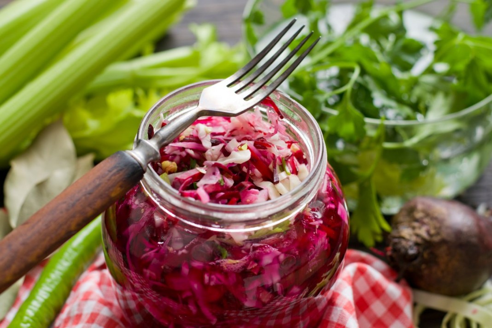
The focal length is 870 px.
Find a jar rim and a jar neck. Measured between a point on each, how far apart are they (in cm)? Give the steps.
Jar rim: pixel (238, 208), depth ≈ 35.4 cm
Jar neck: pixel (240, 212), depth ≈ 35.7 cm
Gap across the image ≈ 0.2 cm
Depth gap = 35.7 − 35.4 = 0.3 cm
Distance = √(gap across the image² + depth gap²) = √(0.2² + 0.3²) = 0.4 cm
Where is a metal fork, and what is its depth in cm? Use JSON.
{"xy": [230, 94], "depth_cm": 40.3}
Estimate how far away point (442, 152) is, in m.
0.546
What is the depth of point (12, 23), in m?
0.601
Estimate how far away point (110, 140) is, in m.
0.574
